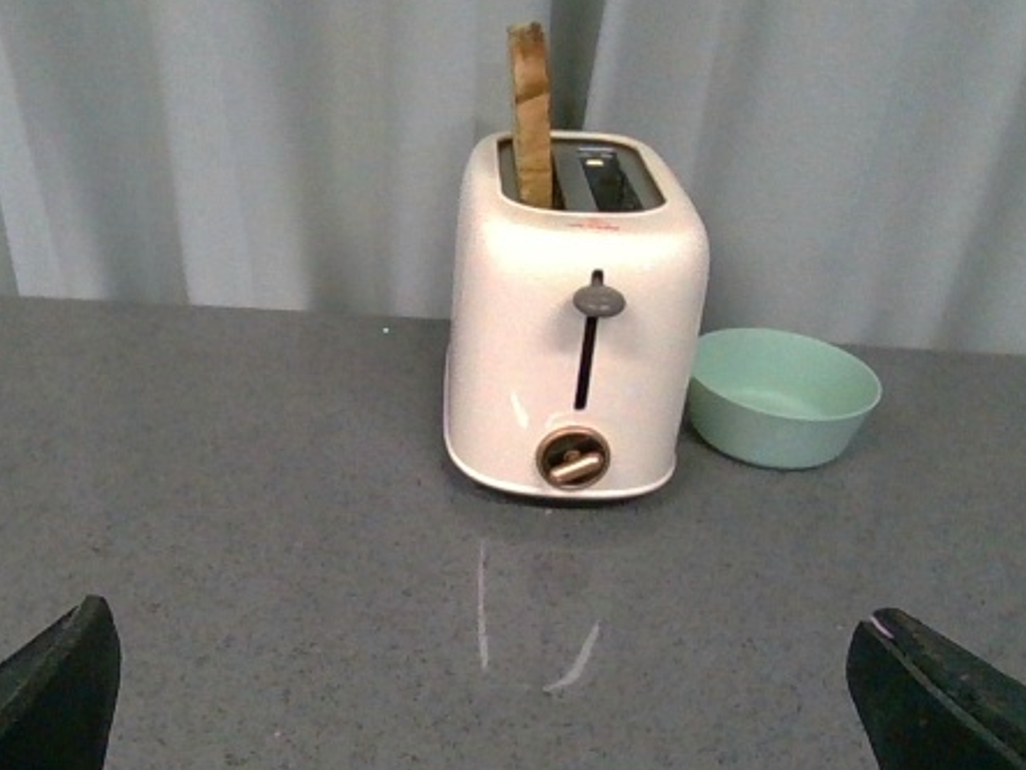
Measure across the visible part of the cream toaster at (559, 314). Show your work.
Real span: about 12.8 cm
Opposite edges: (453, 306), (700, 326)
Apparent span = sqrt((700 - 453)^2 + (326 - 306)^2) = 248 px
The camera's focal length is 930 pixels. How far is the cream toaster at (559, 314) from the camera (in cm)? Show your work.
Distance = focal length * real span / apparent span = 930 * 12.8 / 248 = 48.0 cm
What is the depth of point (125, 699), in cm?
40.3
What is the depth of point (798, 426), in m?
0.54
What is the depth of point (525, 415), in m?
0.49
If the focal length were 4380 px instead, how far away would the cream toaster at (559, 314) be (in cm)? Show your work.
Distance = focal length * real span / apparent span = 4380 * 12.8 / 248 = 226.1 cm
